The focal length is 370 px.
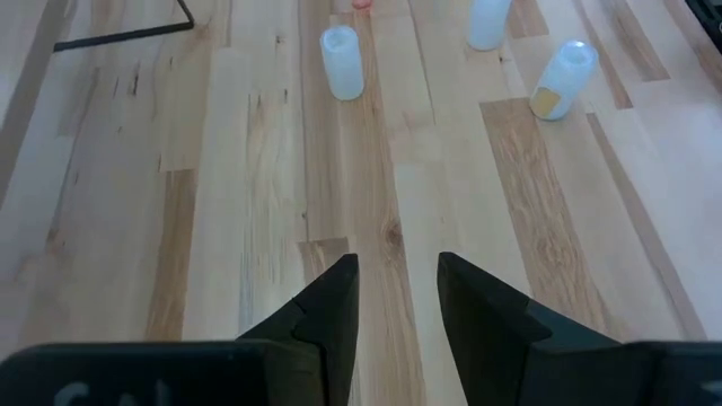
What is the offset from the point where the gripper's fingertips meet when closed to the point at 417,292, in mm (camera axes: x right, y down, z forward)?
(30, 44, 164)

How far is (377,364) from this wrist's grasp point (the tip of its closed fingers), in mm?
172

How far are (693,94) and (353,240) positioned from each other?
1.094 feet

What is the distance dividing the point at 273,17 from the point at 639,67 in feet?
1.243

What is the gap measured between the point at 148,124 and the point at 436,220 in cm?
29.5

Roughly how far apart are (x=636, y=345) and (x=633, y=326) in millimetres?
278

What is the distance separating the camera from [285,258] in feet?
0.959

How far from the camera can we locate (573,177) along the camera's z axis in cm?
30.3

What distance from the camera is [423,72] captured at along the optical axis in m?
0.361

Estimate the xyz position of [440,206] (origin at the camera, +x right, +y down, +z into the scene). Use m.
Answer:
(0.062, -0.001, 0.301)

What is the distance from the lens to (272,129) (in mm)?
346

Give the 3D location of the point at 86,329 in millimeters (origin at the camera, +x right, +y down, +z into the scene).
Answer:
(-216, 94, 280)

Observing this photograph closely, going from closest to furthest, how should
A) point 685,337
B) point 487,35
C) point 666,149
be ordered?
1. point 685,337
2. point 666,149
3. point 487,35

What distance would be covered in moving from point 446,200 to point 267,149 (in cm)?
16.7

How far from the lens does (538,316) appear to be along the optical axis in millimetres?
67

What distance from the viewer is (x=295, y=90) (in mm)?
363

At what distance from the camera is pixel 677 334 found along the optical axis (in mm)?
250

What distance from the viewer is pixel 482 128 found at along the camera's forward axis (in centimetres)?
33.0

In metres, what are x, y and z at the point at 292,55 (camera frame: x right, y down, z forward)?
(-0.076, -0.160, 0.383)

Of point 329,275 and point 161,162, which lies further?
point 161,162

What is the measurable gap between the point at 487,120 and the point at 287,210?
0.197m

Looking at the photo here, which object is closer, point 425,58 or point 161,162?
point 161,162

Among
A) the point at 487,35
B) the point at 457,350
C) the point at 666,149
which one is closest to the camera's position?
the point at 457,350

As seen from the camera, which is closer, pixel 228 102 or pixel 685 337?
pixel 685 337

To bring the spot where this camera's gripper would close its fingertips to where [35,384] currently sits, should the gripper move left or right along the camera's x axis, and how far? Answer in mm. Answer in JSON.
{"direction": "left", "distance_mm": 44}

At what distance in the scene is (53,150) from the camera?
1.166 ft

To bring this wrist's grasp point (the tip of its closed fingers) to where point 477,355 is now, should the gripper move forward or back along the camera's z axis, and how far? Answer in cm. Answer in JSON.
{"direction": "back", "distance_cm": 3.2}
